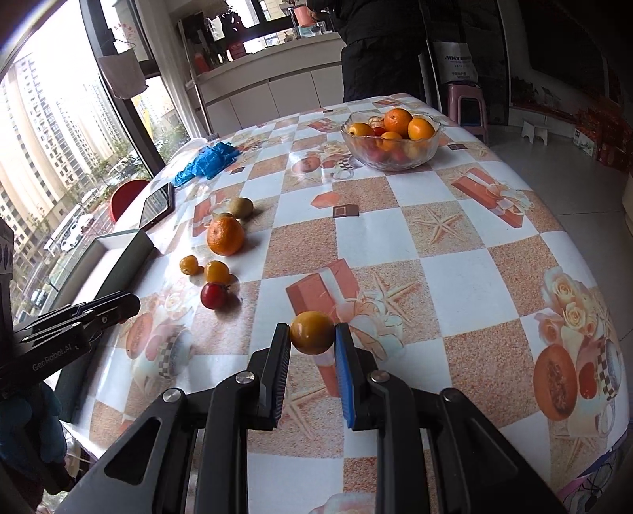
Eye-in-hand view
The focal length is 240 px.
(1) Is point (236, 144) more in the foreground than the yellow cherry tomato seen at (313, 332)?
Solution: no
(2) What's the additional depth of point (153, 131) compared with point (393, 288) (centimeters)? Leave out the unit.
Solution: 105.5
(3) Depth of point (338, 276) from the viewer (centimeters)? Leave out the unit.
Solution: 18.3
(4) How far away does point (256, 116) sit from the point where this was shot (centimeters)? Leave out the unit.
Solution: 139.6
